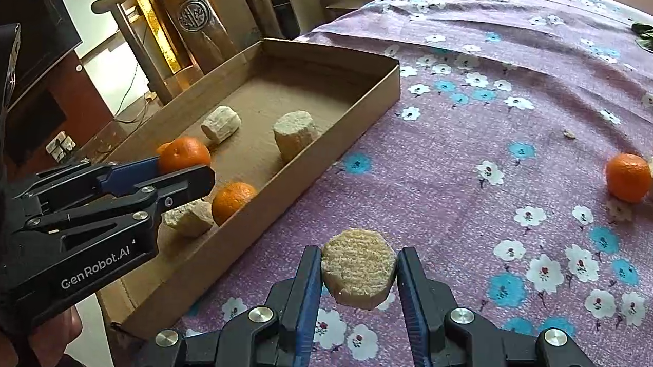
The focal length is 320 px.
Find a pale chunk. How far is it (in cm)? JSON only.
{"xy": [357, 259], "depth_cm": 11.6}
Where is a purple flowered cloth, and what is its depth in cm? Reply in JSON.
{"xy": [528, 81], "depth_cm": 27.2}
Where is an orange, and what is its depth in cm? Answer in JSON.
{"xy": [234, 195], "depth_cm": 19.4}
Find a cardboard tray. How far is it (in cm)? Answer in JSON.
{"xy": [348, 88], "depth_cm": 31.2}
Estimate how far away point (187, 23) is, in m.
0.696
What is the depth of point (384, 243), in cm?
11.9
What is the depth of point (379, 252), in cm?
11.7
